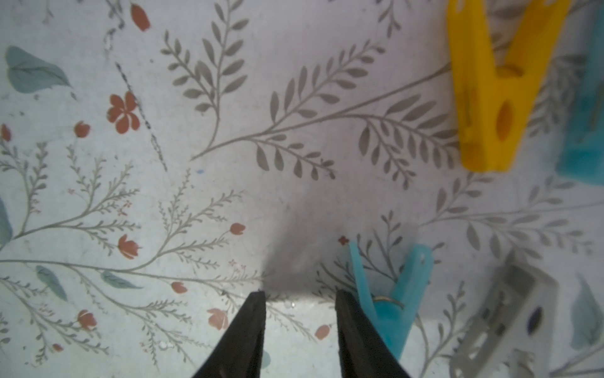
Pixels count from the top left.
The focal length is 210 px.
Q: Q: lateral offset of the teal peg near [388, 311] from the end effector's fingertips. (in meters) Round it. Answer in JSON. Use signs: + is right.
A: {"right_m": 0.04}
